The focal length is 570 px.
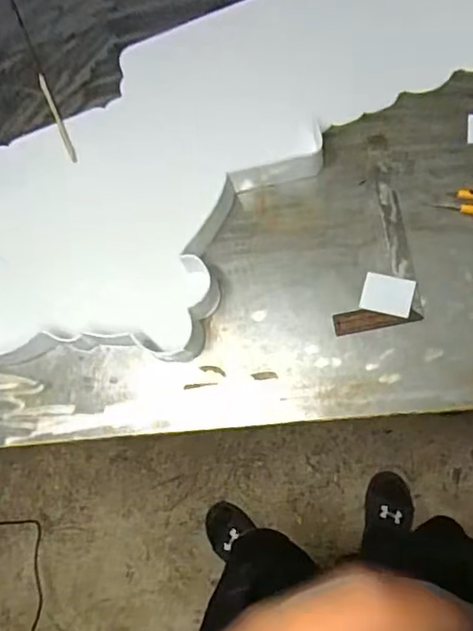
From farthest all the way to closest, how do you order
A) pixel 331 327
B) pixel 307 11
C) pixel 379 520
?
1. pixel 379 520
2. pixel 307 11
3. pixel 331 327

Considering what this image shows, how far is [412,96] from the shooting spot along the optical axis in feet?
2.57

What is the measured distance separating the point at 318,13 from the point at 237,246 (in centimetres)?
32.7

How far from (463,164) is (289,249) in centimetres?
25.5

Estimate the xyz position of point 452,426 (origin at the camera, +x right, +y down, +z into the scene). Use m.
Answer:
(0.557, 0.287, 1.380)

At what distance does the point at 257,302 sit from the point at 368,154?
0.25m

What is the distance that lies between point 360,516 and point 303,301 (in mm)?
855

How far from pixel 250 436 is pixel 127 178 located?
83.2 centimetres

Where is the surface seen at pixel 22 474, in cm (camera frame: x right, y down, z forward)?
(-57.4, 44.0, 158.3)

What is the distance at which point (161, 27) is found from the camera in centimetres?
87.1

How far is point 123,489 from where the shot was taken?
1.51 meters

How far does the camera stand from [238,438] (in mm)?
1489

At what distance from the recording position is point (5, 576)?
1.52 metres

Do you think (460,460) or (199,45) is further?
(460,460)

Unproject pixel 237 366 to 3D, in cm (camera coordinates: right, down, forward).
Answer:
(0.3, 6.8, 73.7)

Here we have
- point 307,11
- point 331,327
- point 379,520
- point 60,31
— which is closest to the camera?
point 331,327

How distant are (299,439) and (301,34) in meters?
0.95

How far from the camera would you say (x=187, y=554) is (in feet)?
4.70

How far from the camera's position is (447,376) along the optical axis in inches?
26.94

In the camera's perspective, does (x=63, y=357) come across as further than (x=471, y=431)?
No

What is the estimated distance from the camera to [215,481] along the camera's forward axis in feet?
4.83

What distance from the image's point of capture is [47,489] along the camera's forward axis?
1.54 metres
